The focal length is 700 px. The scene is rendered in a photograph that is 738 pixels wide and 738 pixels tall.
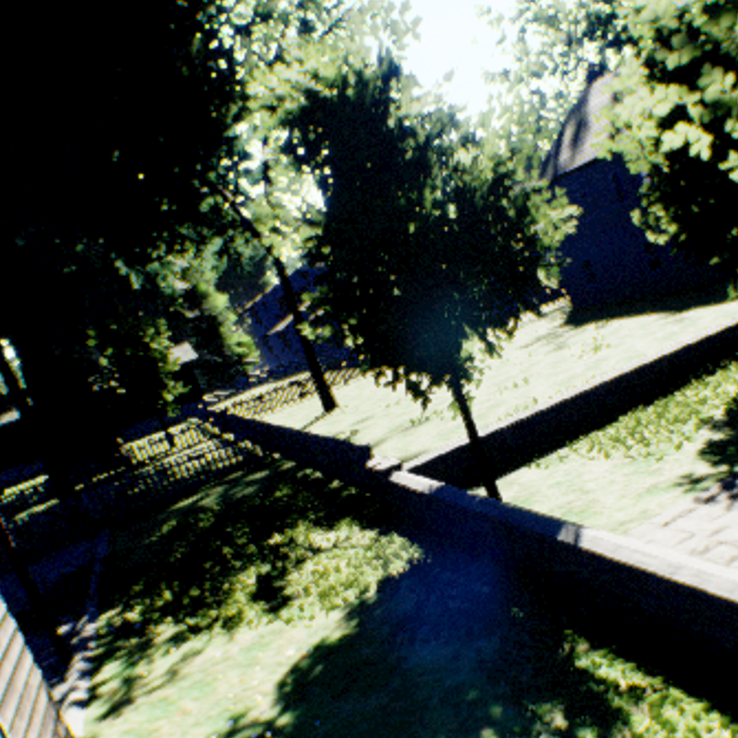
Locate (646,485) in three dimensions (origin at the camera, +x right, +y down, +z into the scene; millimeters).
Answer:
(4233, 1775, 10166)

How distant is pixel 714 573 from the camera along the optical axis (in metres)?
5.49

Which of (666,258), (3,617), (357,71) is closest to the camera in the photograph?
(3,617)

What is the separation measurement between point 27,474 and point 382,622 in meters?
55.7

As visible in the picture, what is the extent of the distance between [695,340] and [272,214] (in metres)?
9.92

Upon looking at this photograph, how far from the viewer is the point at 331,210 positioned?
33.5ft

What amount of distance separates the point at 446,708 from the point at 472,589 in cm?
241

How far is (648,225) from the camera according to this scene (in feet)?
45.7

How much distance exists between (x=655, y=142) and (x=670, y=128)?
43 cm

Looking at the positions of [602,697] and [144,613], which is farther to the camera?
[144,613]

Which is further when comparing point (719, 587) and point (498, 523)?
point (498, 523)

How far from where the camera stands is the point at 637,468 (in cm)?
1104

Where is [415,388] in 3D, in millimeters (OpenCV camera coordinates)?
(809, 360, 11604)

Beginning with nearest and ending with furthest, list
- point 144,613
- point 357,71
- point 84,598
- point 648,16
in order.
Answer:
point 648,16
point 357,71
point 144,613
point 84,598

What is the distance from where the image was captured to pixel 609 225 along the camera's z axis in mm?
35055

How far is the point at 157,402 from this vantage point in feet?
132

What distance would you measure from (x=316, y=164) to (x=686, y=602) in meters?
8.00

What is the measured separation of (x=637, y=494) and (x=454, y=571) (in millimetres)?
2982

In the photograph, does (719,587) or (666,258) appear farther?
(666,258)

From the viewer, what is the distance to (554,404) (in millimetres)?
14274

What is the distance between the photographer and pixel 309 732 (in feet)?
23.0

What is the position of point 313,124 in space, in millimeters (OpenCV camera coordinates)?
(-751, -3626, 11291)

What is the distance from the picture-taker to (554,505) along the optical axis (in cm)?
1077
